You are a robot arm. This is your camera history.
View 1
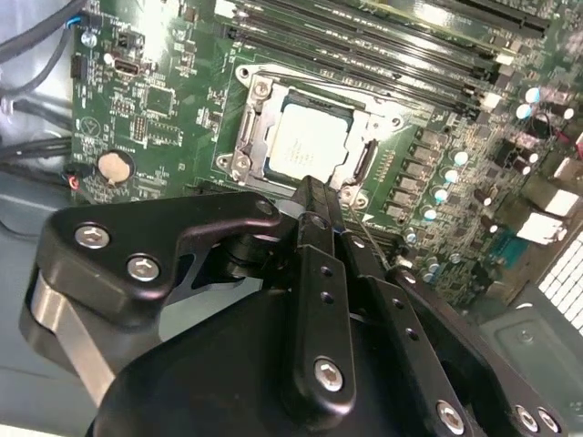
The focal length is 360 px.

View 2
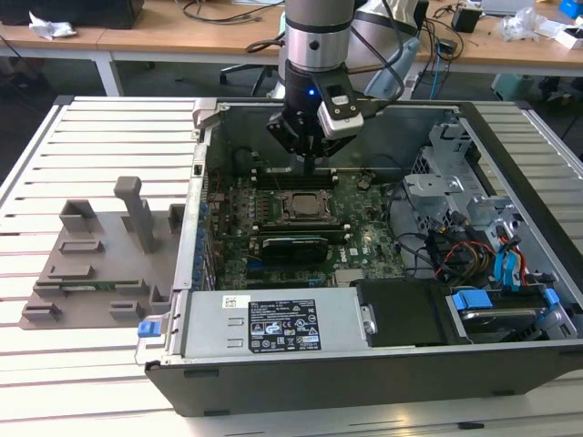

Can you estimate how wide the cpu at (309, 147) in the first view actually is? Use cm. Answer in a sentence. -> Edge to edge, the cpu at (309, 147) in the first view spans 4.6 centimetres.
